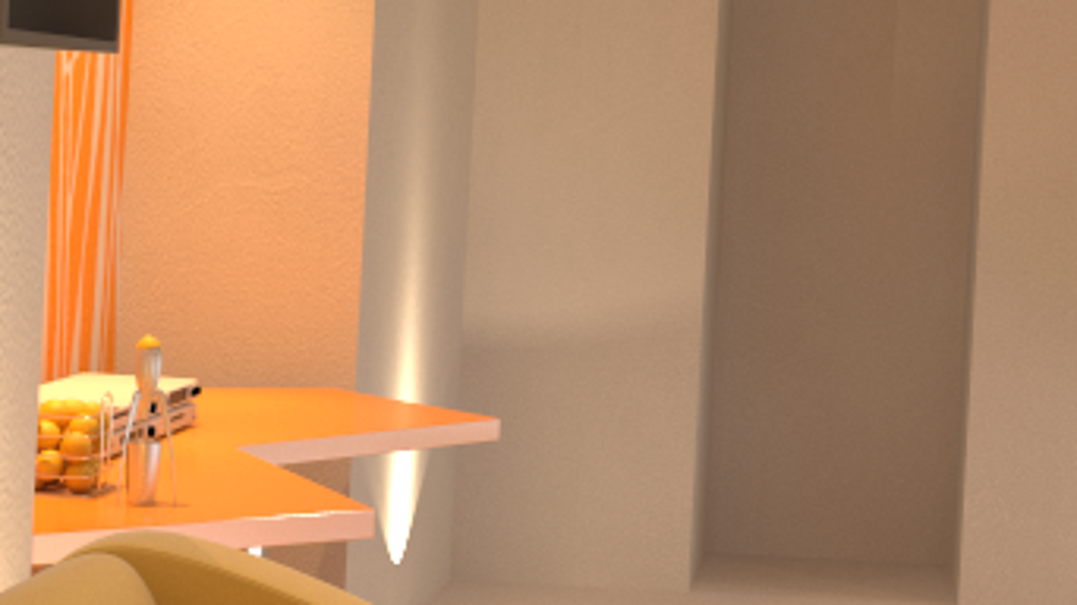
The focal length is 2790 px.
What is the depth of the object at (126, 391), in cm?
580.1
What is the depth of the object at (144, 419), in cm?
476.9
